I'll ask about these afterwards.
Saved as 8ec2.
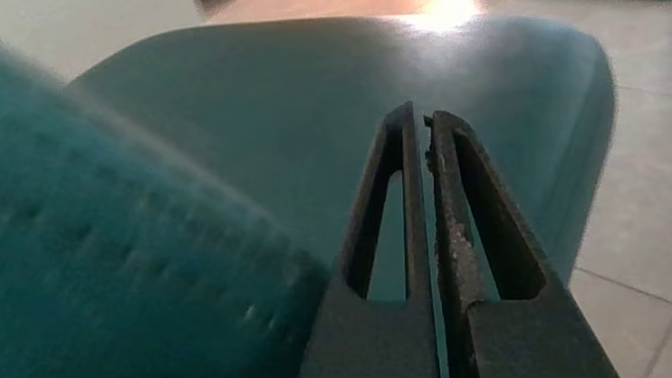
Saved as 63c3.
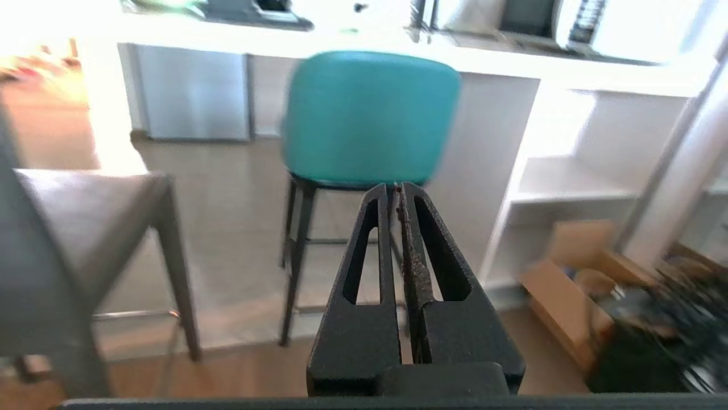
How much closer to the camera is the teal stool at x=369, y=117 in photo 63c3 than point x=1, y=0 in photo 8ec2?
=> 13.6in
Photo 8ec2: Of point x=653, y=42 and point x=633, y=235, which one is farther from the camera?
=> Point x=653, y=42
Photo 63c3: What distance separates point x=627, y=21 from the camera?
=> 40.7in
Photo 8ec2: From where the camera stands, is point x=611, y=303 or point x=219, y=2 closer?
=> Point x=611, y=303
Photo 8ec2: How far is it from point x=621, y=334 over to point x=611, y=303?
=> 2.4in
